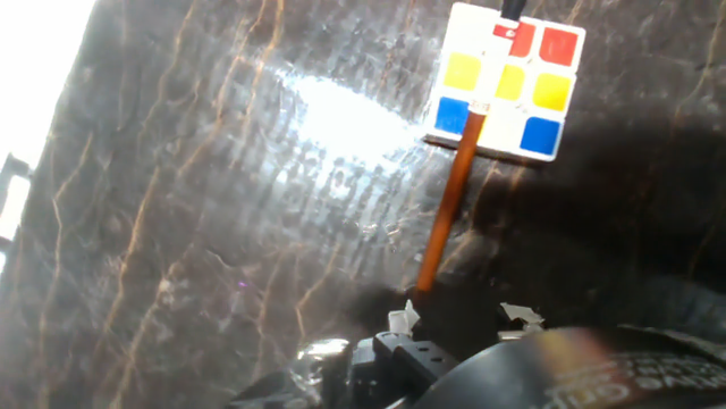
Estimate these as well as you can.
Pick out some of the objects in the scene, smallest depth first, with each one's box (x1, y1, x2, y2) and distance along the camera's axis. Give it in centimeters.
brown paintbrush: [416, 0, 526, 293]; 19.9 cm
rubik's cube: [424, 3, 585, 161]; 21.4 cm

